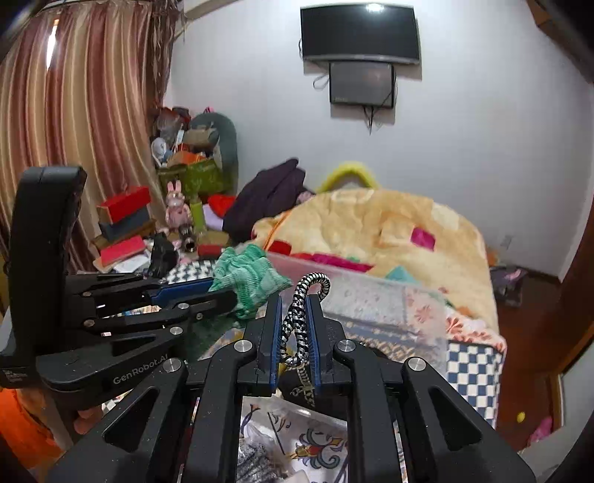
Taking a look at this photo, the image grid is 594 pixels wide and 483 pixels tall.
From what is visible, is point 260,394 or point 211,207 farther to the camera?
point 211,207

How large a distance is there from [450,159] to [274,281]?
149.8 cm

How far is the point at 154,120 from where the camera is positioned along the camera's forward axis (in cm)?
155.3

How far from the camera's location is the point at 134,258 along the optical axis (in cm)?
76.2

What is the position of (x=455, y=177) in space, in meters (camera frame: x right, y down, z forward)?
(1.063, -0.442, 1.151)

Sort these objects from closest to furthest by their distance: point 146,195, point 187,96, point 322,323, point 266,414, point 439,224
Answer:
point 322,323 < point 266,414 < point 439,224 < point 146,195 < point 187,96

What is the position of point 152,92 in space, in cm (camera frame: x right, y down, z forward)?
(-121.7, -135.6, 141.0)

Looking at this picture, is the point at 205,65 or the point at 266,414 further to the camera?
the point at 205,65

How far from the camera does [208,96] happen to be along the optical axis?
1529 millimetres

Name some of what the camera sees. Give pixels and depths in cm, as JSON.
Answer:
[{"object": "plush blanket", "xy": [390, 230], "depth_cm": 65.7}]

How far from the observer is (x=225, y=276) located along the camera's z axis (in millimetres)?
175

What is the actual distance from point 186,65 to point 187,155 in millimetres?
1020

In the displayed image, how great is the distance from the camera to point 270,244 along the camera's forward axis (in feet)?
2.27

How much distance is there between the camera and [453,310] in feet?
0.99

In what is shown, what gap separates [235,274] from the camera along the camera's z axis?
0.18 metres

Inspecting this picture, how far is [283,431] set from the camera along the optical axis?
0.17 m

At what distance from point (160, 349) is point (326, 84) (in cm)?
158.3

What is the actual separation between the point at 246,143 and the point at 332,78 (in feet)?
2.74
